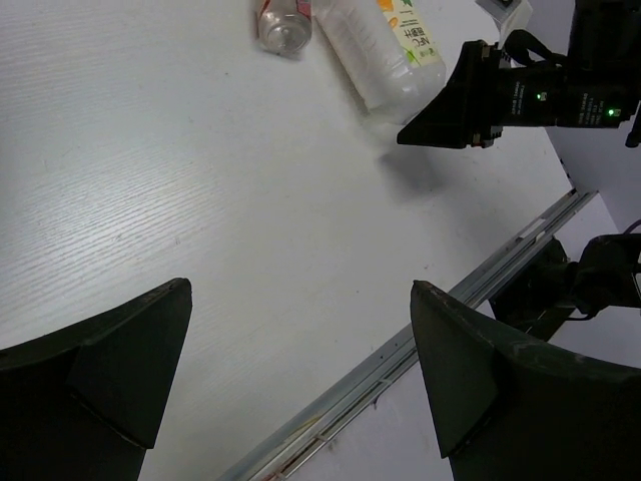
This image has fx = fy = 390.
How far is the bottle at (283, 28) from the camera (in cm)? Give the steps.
Real size: about 5.7 cm
Endpoints: (258, 28), (311, 28)
Size in pixels = 311 - 258 = 53 px
Depth = focal length * real size / size in pixels = 390 * 5.7 / 53 = 41.9 cm
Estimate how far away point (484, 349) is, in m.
0.08
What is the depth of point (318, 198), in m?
0.44
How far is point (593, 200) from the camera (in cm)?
70.8
